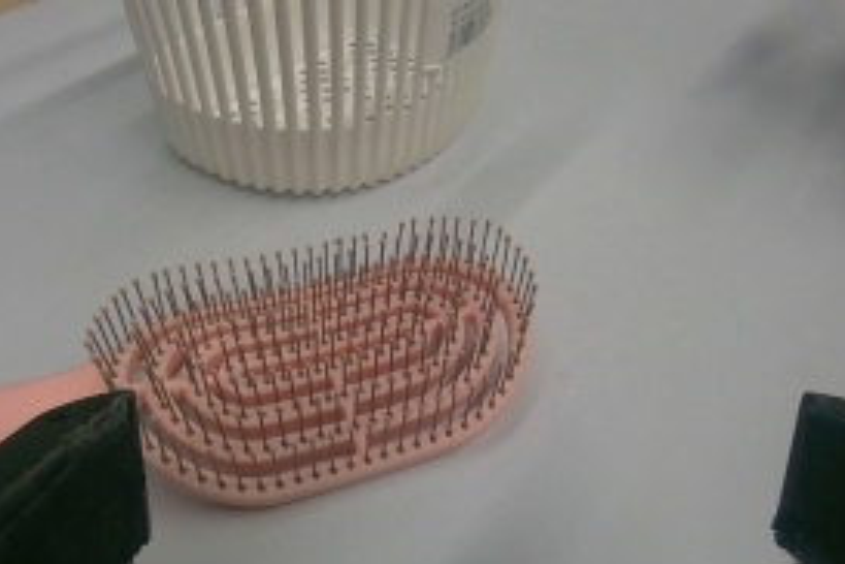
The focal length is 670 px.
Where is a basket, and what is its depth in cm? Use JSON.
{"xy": [317, 91], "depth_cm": 21.9}
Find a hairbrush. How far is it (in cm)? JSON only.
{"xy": [317, 364], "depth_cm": 19.8}
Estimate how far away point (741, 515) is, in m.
0.189
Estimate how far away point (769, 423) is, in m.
0.210
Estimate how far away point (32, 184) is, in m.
0.254
